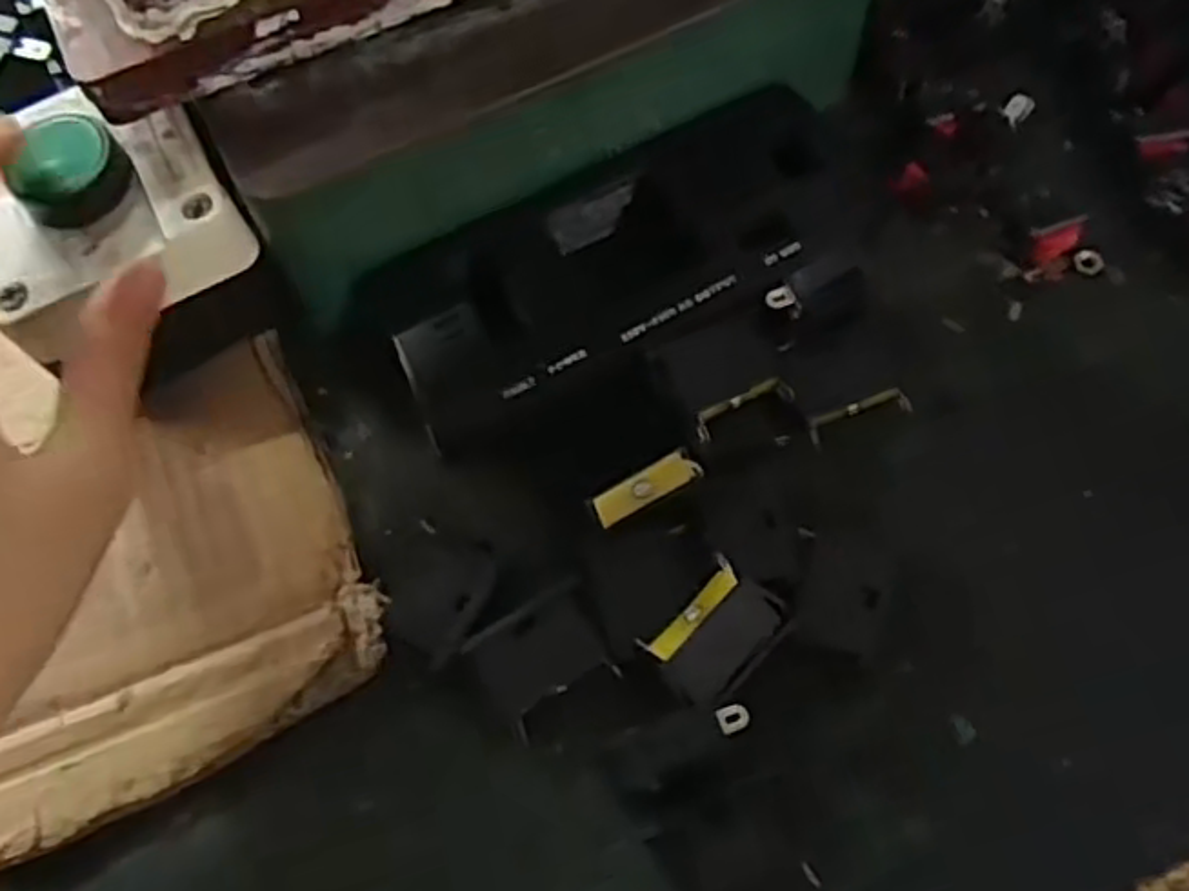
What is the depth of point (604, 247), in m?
0.290
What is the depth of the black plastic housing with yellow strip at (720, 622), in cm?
26.2
